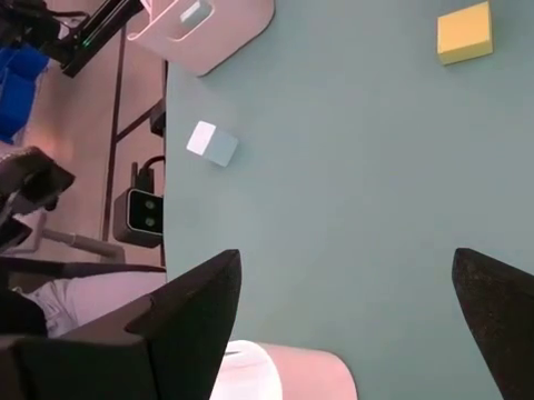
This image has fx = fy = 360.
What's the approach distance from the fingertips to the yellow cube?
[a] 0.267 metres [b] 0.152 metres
b
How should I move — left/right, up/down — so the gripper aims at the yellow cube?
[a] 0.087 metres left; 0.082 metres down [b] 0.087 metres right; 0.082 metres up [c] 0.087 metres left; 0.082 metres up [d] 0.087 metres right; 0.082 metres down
b
